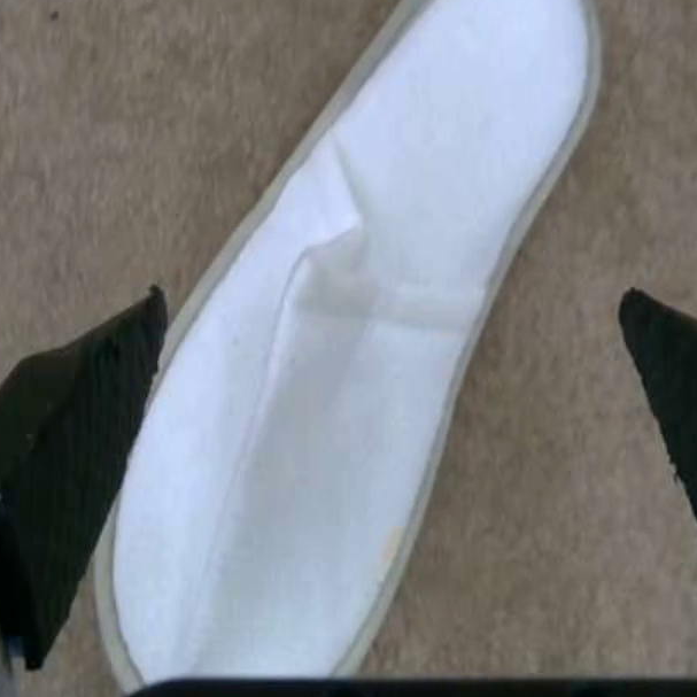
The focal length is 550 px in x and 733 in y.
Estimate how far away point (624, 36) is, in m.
0.272
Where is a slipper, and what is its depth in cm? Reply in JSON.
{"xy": [264, 525], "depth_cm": 20.0}
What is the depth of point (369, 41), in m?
0.245
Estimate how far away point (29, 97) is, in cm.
21.7
